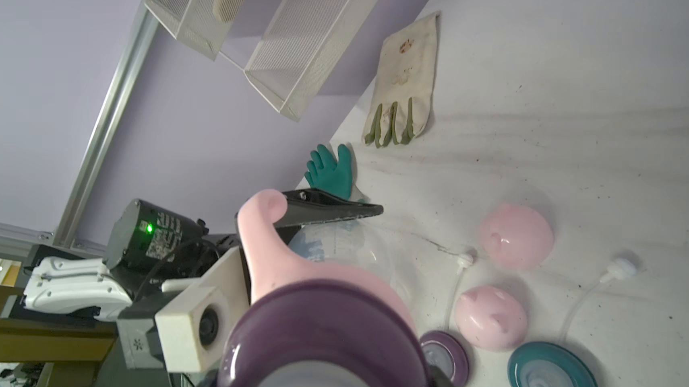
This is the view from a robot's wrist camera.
length estimate for the cream glove @ 399,112 (inches):
9.5
distance from camera to the cream glove @ 399,112 (inches):
19.8
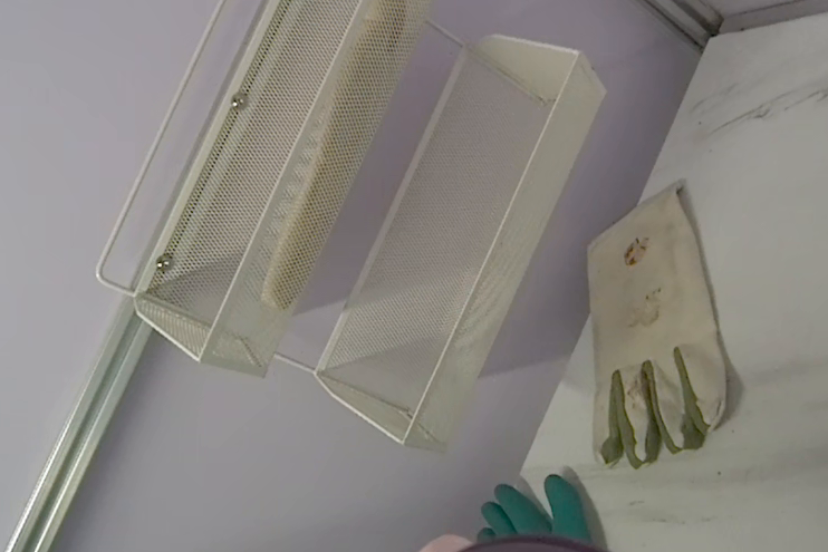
distance from camera to the cream glove (inches):
26.4
